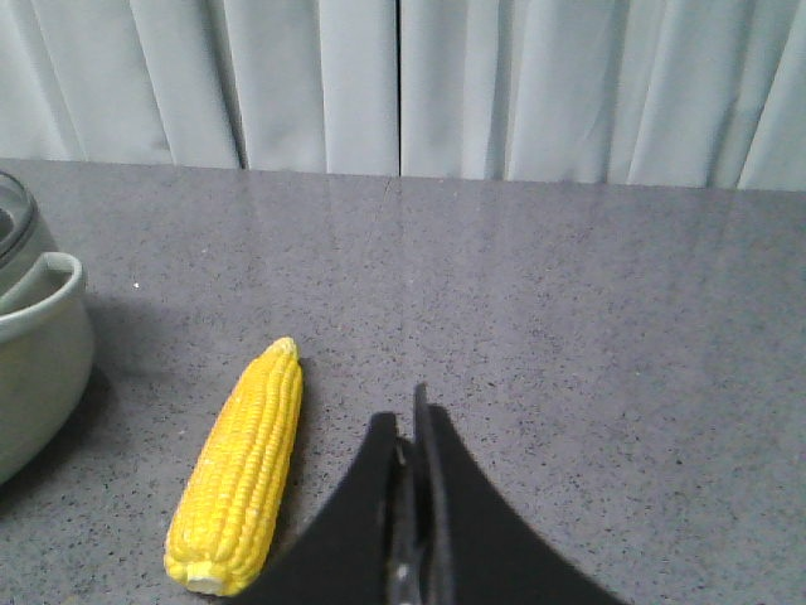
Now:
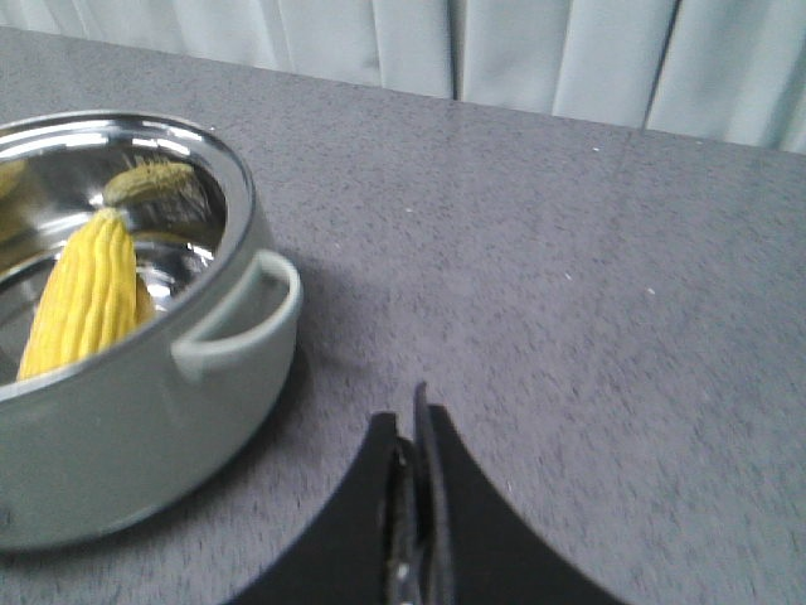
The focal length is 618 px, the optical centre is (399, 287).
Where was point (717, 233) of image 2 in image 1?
[456, 237]
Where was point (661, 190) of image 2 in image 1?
[414, 214]
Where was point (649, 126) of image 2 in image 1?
[402, 173]
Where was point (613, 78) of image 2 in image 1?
[367, 137]
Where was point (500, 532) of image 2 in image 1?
on the gripper
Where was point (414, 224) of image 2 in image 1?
[210, 261]
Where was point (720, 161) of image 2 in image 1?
[457, 191]
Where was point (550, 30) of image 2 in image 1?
[310, 104]
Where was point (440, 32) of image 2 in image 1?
[218, 111]
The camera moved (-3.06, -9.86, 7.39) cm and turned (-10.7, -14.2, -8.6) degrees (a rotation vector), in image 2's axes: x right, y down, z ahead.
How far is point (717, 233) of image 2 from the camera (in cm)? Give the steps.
Same point in image 1: (456, 237)
Lens distortion: small
With the camera's turn undone = (456, 237) rotated by (10.7, 14.2, 8.6) degrees = (639, 133)
Parallax in y = 133 - 233 = -100 px
Pixels from centre = 133 - 287 = -154 px
Depth = (focal length * move down - pixels from centre * move ahead) / parallax = (618 * (-9.86) - (-154) * 7.39) / (-100) = (-6093.48 - (-1138.06)) / (-100) = -4955.42 / (-100) = 49.6 cm
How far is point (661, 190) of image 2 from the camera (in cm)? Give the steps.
Same point in image 1: (414, 214)
Lens distortion: small
With the camera's turn undone = (414, 214) rotated by (10.7, 14.2, 8.6) degrees = (596, 103)
Parallax in y = 103 - 190 = -87 px
Pixels from centre = 103 - 287 = -184 px
Depth = (focal length * move down - pixels from centre * move ahead) / parallax = (618 * (-9.86) - (-184) * 7.39) / (-87) = (-6093.48 - (-1359.76)) / (-87) = -4733.72 / (-87) = 54.4 cm
